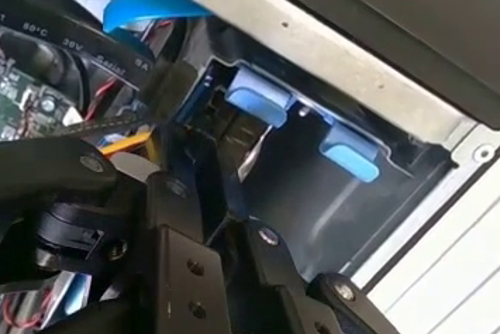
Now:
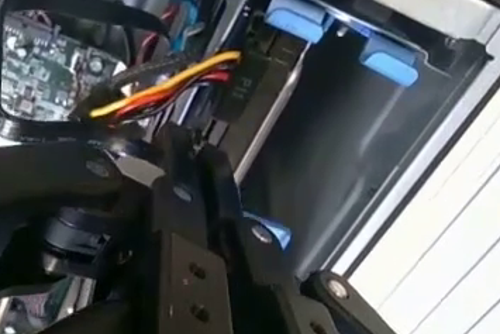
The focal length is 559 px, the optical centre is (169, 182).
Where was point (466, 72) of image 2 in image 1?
[429, 174]
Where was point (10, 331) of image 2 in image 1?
out of view
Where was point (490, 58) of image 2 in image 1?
[455, 165]
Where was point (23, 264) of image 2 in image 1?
on the gripper
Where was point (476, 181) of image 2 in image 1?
[424, 261]
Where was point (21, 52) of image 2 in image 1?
out of view
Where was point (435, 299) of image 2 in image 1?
out of view
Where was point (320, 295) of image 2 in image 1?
on the gripper
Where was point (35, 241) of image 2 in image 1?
on the gripper
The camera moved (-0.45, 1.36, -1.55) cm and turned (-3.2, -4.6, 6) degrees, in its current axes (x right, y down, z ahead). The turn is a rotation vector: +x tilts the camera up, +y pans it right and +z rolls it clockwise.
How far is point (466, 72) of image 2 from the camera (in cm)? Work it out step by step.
Same point in image 1: (429, 174)
Lens distortion: small
Corrected for the turn = (429, 174) rotated by (3.2, 4.6, -6) degrees = (483, 111)
Shift in y = 111 - 72 = 39 px
Pixels from centre = 111 - 182 = -71 px
Depth = (focal length * move down - pixels from centre * move ahead) / shift = (559 * 1.36 - (-71) * (-1.55)) / 39 = (760.24 - 110.05) / 39 = 650.19 / 39 = 16.7 cm
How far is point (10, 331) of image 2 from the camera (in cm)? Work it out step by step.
Same point in image 1: out of view, so can't triangulate
Depth by eye ~ 41.2 cm
